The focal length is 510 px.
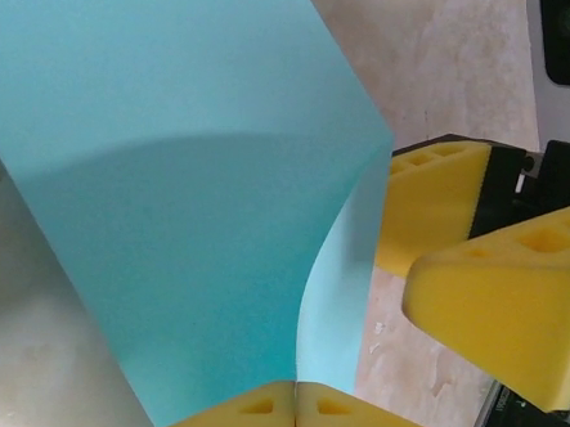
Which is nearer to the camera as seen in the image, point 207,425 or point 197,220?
point 207,425

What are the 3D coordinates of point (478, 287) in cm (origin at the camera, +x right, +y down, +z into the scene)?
(4.0, 1.5, 10.4)

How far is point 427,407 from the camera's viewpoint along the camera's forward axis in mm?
297

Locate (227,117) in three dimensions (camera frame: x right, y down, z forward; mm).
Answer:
(-15, -24, 129)

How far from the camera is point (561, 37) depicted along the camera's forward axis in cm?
15.7

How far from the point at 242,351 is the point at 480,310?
57mm

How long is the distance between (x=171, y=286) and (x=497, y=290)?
72mm

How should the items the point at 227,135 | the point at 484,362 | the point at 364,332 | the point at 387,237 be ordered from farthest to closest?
the point at 364,332
the point at 387,237
the point at 227,135
the point at 484,362

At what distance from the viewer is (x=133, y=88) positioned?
0.119m

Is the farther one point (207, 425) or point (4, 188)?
point (4, 188)

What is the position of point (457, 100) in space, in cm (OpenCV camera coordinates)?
(11.9, -7.8, 34.8)

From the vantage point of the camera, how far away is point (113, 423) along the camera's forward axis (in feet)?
0.429

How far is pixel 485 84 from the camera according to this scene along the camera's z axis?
15.89 inches

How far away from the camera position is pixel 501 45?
0.446 meters

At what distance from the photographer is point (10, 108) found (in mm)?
106

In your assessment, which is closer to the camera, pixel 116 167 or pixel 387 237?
pixel 116 167

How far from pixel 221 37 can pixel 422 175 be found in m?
0.077

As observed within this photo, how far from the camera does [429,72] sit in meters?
0.309

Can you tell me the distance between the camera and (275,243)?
5.04 inches

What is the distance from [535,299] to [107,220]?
0.093 metres

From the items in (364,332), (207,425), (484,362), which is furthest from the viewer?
(364,332)

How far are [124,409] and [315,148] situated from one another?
0.086 meters
